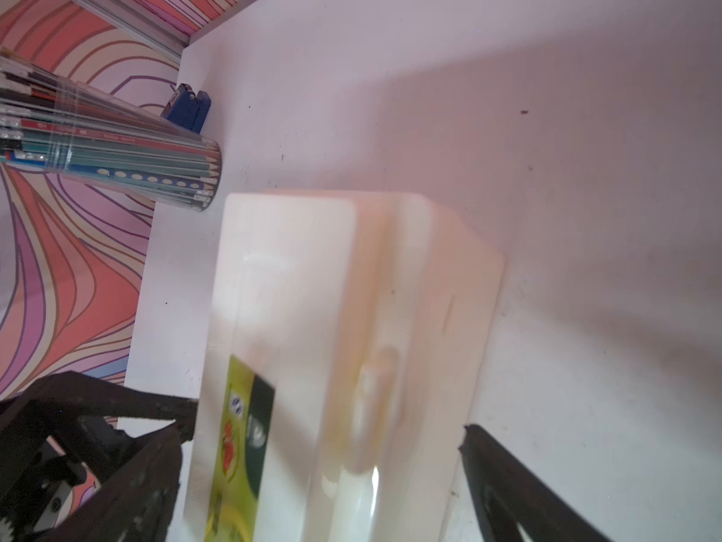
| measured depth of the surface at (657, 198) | 5.1 inches |
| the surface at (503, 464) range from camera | 3.3 inches |
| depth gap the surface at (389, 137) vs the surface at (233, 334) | 2.8 inches |
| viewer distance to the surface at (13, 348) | 15.6 inches |
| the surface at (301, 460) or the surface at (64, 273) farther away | the surface at (64, 273) |
